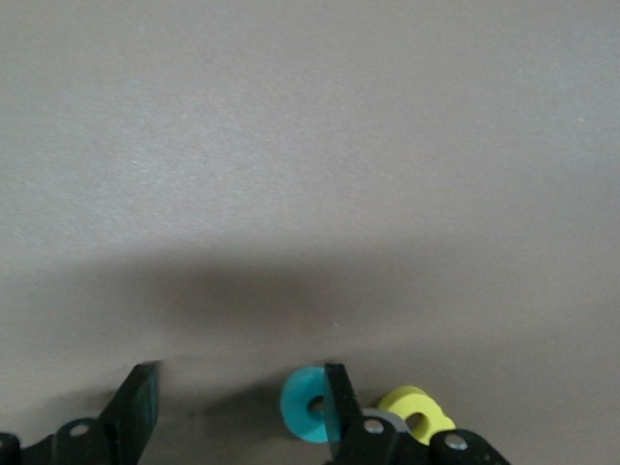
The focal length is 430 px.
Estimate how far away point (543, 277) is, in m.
0.17
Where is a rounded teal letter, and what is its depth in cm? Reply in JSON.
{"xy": [304, 404], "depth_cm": 15.5}
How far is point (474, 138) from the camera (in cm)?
17.0
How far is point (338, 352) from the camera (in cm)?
16.4
